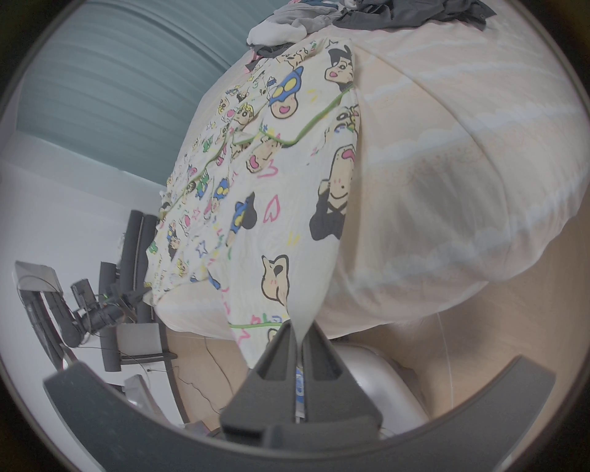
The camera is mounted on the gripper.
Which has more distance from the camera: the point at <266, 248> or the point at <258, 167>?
The point at <258, 167>
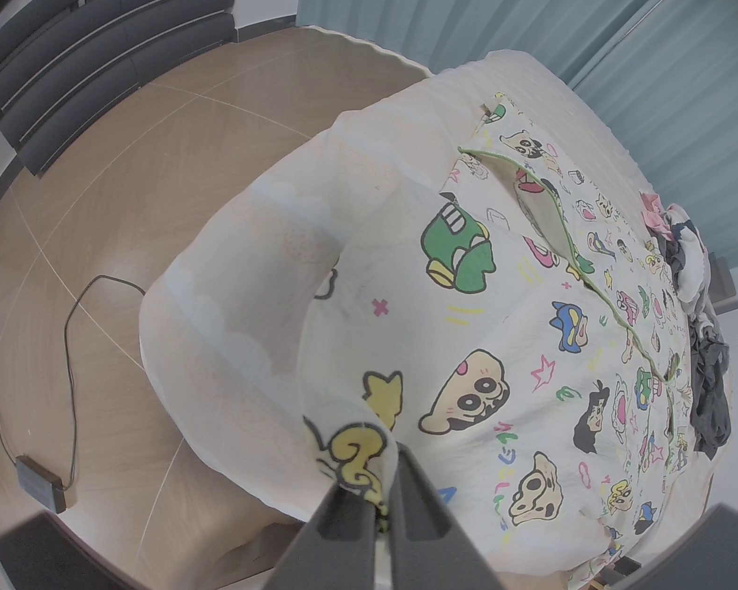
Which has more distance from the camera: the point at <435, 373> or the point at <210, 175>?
The point at <210, 175>
